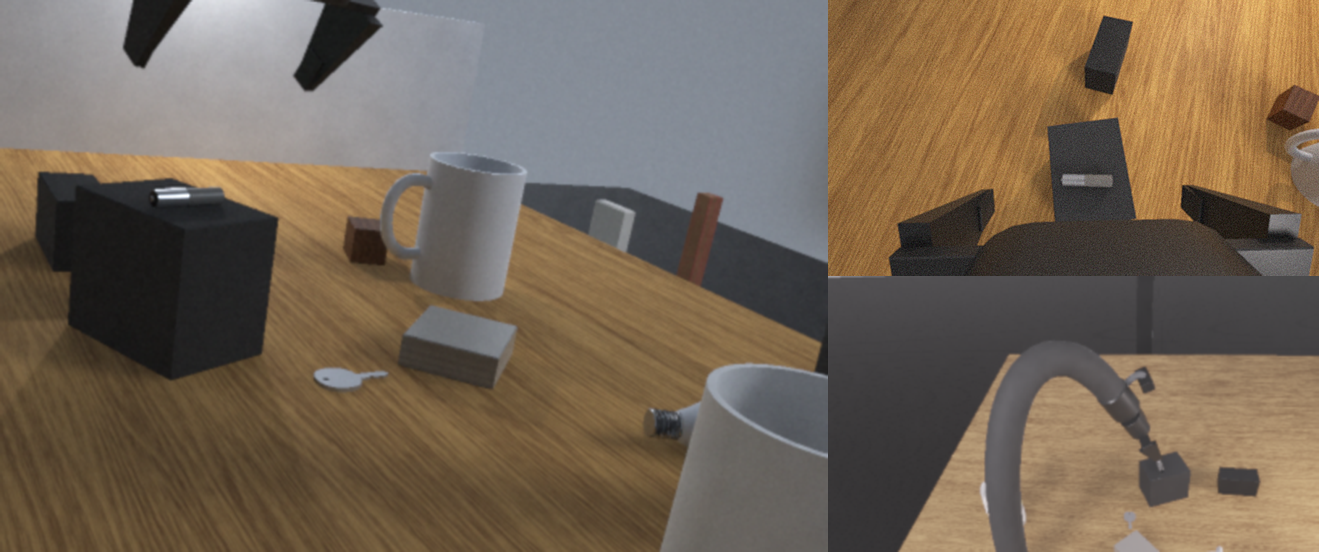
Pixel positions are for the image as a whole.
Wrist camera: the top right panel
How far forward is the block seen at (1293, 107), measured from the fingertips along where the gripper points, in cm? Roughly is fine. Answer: Approx. 16 cm
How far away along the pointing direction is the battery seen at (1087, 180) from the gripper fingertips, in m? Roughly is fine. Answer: Approx. 0.07 m
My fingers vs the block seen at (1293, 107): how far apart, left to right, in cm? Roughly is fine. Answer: Right 26 cm
